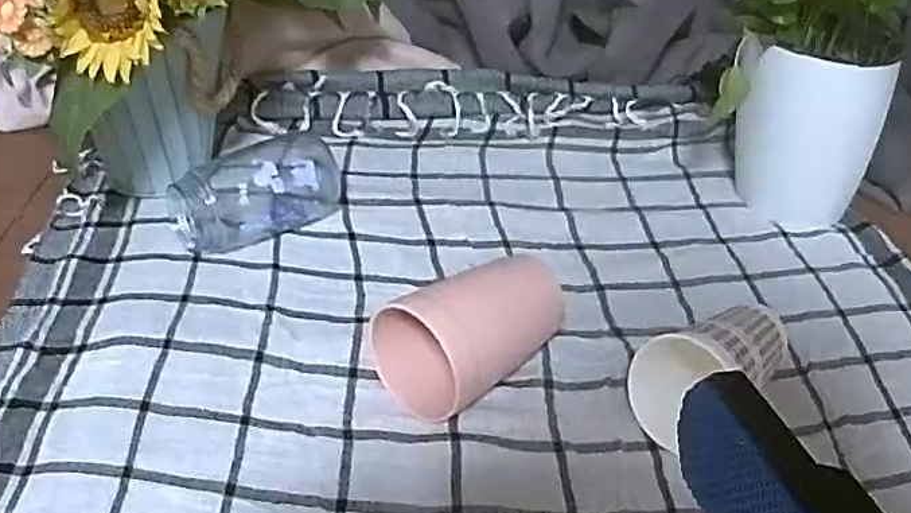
Query: For the slowest grab of the white plant pot @ (806,120), should the gripper parked at the left or right edge of the picture be used?
Result: left
Query: If a robot asked for the item further left, in the camera's view, chose wrongly, which did it take, the paper cup @ (739,338) or the pink cup @ (463,333)?
Result: the paper cup
Query: To swap the pink cup @ (463,333) and the paper cup @ (739,338), which way should someone at the camera slide the pink cup @ (463,333), right or left?
Result: right
